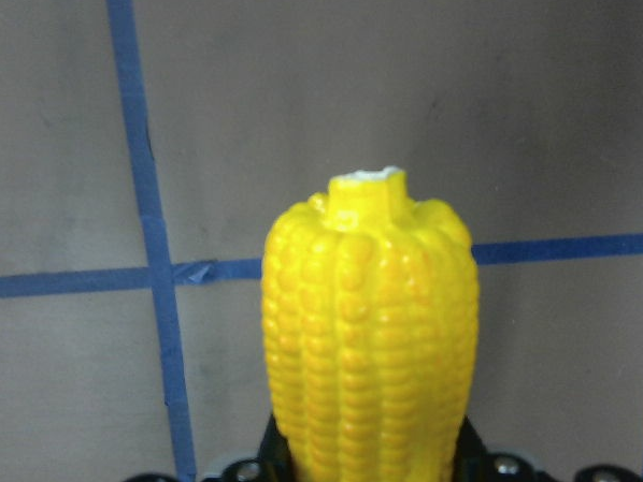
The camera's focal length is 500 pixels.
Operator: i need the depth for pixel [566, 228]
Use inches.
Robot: roughly 8.8 in
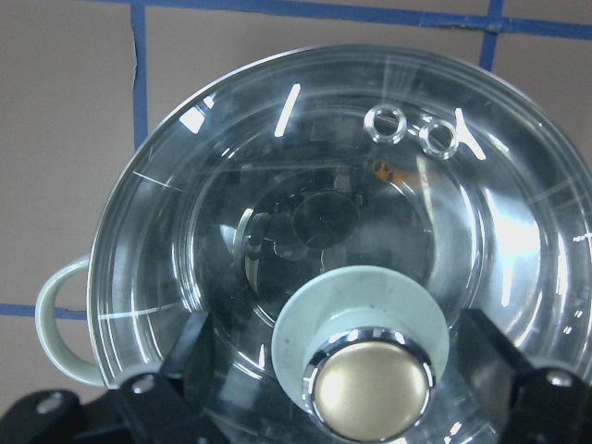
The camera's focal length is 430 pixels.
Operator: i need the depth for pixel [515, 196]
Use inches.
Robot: roughly 8.2 in
